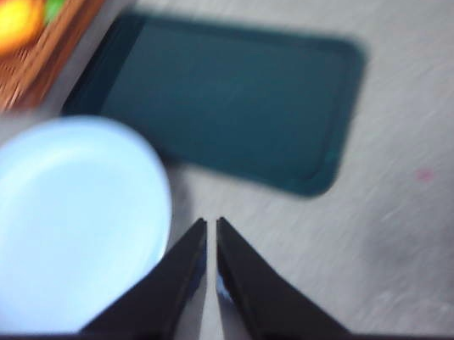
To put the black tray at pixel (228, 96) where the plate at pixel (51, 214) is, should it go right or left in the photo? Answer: left
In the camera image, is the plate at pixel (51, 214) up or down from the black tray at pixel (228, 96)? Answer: down
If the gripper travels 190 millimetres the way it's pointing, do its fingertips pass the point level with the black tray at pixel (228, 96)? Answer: no
